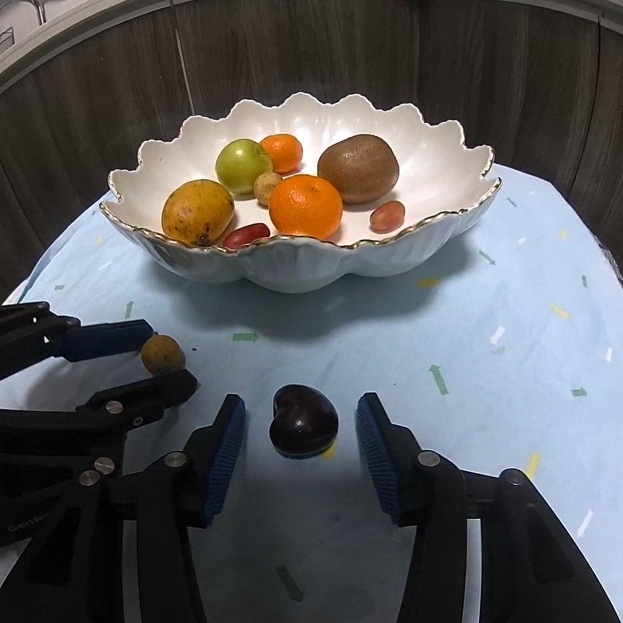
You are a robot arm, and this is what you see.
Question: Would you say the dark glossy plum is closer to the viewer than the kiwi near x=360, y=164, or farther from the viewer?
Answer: closer

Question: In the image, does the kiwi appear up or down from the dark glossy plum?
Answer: up

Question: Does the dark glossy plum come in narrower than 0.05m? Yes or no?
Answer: yes

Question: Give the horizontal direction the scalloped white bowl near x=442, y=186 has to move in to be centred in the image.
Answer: left

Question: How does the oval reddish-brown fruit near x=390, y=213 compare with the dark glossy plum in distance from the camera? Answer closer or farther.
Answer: farther

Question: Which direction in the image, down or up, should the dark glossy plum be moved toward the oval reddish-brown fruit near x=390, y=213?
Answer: up

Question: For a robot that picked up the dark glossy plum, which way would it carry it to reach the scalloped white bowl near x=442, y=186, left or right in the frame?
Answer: right

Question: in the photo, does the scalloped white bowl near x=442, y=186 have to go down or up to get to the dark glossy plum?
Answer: down

